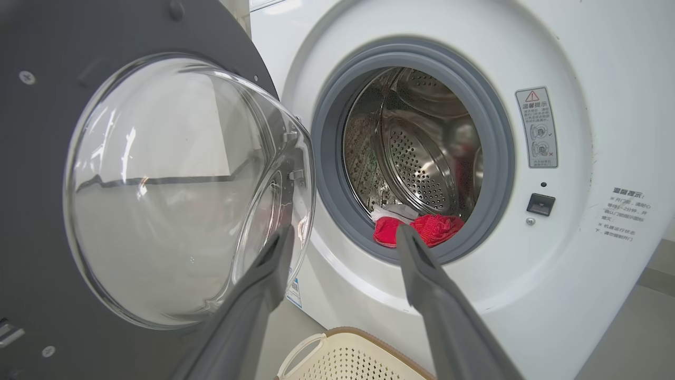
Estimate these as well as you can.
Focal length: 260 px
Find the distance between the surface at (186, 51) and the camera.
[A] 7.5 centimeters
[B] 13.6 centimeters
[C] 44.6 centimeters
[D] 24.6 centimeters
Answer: D
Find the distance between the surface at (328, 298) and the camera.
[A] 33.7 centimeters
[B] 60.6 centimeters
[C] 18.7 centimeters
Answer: B
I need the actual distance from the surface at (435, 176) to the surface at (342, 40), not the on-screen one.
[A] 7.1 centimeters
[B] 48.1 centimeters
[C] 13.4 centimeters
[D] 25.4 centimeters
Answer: B
